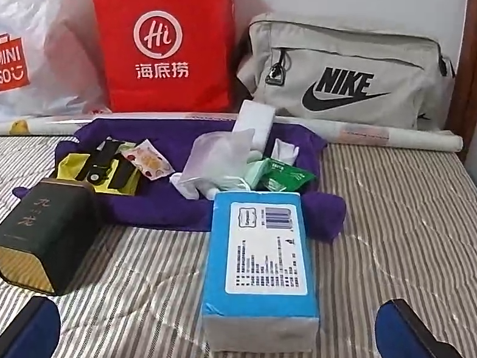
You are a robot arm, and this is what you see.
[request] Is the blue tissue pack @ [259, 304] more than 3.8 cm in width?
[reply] Yes.
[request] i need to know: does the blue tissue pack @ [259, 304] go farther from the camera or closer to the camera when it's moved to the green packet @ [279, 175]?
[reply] farther
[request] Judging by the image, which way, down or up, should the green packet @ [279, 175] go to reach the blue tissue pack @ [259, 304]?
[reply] down
